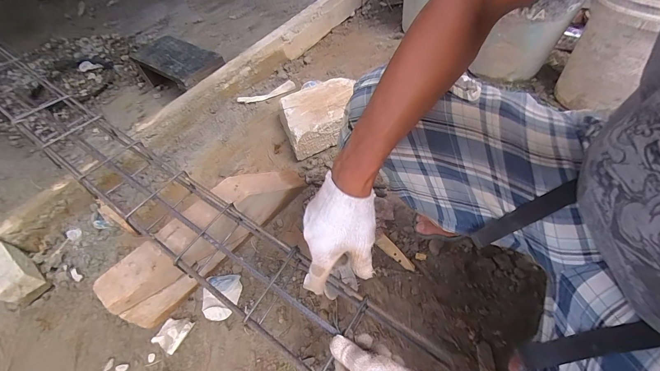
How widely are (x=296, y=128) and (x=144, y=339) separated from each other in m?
0.599

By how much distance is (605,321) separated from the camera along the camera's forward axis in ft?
1.058

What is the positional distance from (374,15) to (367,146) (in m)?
1.298

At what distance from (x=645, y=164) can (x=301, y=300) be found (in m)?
0.588

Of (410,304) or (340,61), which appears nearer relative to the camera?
(410,304)

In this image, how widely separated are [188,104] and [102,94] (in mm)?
670

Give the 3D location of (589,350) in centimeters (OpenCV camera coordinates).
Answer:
(27.8, 17.6, 32.0)

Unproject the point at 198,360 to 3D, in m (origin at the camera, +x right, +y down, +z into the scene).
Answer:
(-0.259, 0.346, 0.591)

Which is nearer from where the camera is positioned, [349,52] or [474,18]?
[474,18]

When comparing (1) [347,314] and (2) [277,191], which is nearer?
(1) [347,314]

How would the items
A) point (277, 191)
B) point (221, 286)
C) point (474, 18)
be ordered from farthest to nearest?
point (277, 191) > point (221, 286) > point (474, 18)

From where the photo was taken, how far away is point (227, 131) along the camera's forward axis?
3.135ft

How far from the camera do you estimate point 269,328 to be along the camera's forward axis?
2.027 ft

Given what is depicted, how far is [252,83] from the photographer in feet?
3.443

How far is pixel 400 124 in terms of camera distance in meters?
0.343

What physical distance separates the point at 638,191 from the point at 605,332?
0.171 meters

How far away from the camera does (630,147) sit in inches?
9.58

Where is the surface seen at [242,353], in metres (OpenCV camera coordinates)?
(-0.175, 0.335, 0.597)

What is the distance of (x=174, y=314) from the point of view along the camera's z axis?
64.2cm

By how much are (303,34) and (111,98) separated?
843mm

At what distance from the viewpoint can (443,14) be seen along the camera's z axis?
30.4cm

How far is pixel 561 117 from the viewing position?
1.359 feet

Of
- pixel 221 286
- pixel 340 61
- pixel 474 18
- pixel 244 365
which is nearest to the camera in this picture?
pixel 474 18
